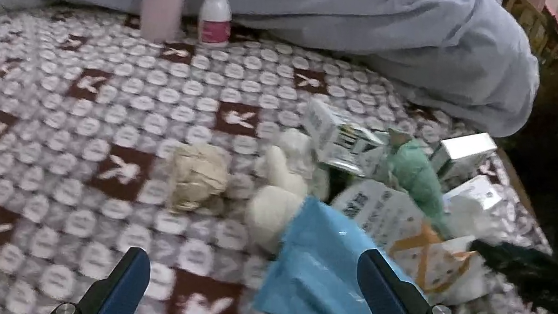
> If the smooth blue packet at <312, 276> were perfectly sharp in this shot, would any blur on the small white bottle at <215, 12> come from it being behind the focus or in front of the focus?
behind the focus
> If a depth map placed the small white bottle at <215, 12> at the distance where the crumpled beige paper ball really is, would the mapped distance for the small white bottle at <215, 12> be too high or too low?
too low
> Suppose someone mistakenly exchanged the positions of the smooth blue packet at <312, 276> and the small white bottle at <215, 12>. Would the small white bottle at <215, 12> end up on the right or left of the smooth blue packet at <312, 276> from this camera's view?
right
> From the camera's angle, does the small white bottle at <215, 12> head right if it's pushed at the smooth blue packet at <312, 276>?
yes
